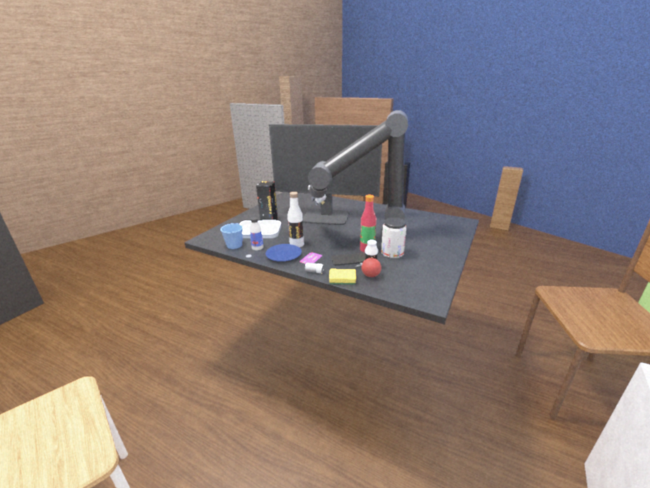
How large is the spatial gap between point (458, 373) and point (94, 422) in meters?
1.624

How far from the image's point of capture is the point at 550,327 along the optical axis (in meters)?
2.119

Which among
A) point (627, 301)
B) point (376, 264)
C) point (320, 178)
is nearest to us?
point (376, 264)

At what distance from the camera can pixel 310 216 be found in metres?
1.717

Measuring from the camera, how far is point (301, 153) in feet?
5.236

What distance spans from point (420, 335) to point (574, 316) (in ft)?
2.654

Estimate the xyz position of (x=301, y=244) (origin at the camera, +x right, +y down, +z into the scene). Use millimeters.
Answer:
(-102, 0, 1443)

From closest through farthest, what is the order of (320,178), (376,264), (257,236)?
(376,264), (320,178), (257,236)

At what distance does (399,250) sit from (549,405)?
1130mm

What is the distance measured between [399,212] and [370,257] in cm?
29.8

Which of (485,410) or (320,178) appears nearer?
(320,178)

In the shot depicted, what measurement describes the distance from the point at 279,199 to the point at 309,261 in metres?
0.757

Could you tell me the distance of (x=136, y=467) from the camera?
141.6 cm

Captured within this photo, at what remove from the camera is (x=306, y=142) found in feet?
5.139

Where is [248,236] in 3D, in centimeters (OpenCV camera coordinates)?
(-34.5, -3.3, 152.6)

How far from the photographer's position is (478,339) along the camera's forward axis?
204.1cm

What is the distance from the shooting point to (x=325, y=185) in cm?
129.6

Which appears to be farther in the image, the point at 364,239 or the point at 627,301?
the point at 627,301

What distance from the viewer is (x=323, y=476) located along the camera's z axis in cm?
137.4

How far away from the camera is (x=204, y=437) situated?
1527mm

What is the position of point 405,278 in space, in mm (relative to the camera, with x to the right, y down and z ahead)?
(288, 121, 1219)

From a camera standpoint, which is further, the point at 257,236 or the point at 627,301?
the point at 627,301

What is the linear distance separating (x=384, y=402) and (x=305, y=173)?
46.46 inches
